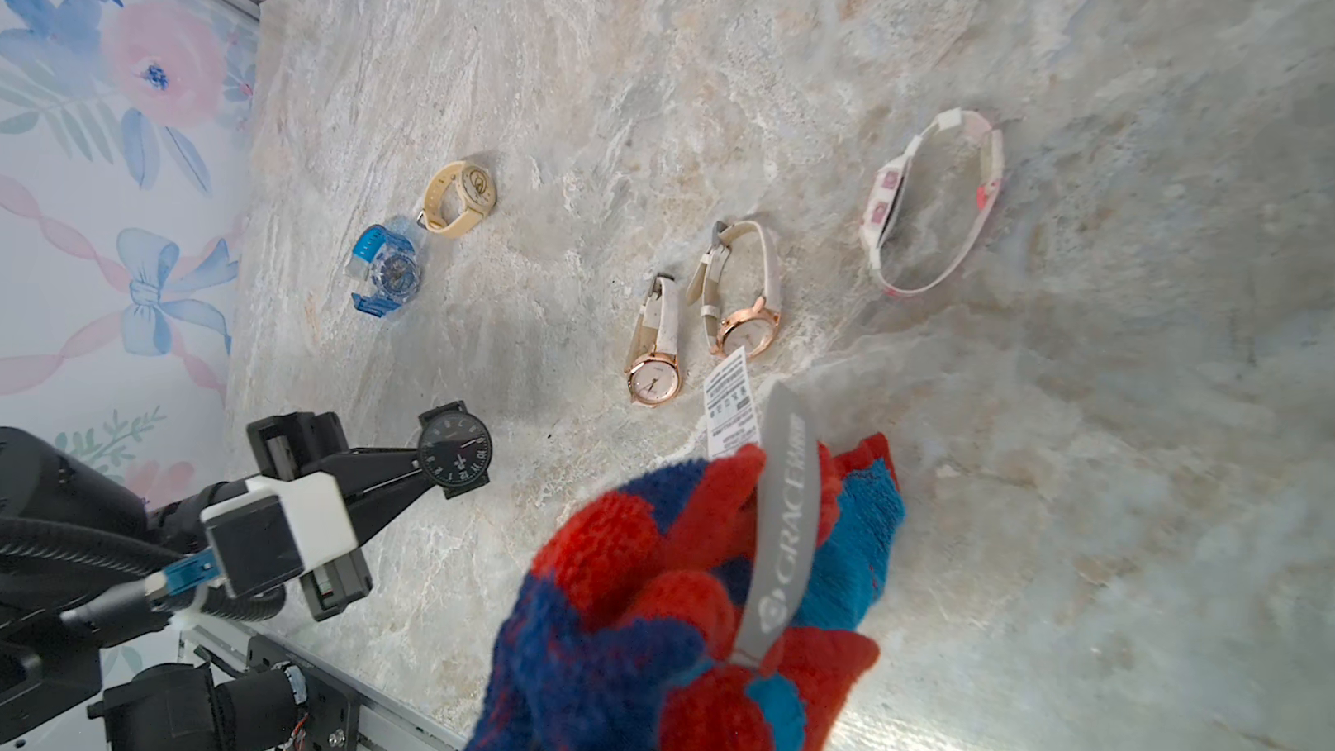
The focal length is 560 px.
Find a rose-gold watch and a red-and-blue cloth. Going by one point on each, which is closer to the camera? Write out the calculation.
Rose-gold watch: at (655, 348), depth ≈ 31.6 cm
Red-and-blue cloth: at (616, 678), depth ≈ 7.3 cm
Comparison: 7.3 < 31.6
Answer: red-and-blue cloth
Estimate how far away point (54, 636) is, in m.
0.260
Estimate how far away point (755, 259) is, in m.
0.296
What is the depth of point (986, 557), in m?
0.228
